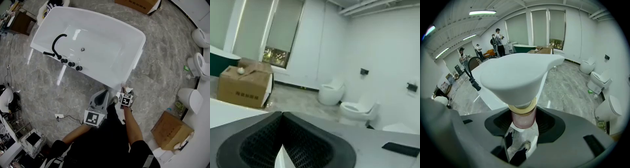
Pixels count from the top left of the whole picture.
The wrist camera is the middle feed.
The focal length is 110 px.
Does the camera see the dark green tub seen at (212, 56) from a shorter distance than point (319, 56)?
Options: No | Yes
Yes
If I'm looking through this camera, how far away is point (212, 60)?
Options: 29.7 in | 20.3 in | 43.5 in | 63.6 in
63.6 in
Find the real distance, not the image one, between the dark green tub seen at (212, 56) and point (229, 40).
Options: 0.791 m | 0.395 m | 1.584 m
0.791 m
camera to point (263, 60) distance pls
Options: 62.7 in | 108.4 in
108.4 in
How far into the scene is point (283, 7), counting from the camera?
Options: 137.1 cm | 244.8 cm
244.8 cm
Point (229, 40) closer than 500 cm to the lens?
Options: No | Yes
Yes
